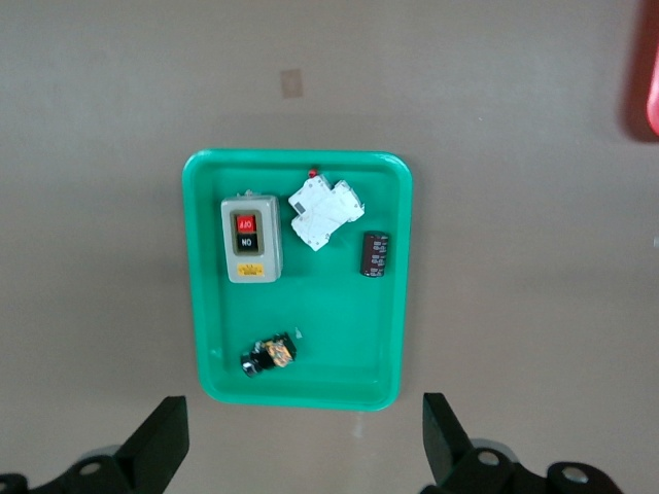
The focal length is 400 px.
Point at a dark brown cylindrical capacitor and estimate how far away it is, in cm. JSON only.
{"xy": [376, 241], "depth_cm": 45.9}
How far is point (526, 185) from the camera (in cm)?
45.8
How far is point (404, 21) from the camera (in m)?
0.420
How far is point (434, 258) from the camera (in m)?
0.490
